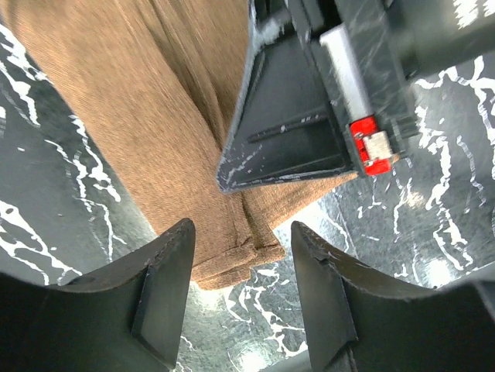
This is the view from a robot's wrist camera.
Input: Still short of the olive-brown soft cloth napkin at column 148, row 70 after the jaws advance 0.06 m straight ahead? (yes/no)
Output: Yes.
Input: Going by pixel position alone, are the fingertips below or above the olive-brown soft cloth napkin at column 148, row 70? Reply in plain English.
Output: In the image, the fingertips are below the olive-brown soft cloth napkin at column 148, row 70.
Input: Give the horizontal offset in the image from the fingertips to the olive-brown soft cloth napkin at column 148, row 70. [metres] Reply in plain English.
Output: For the olive-brown soft cloth napkin at column 148, row 70: 0.056 m to the left.
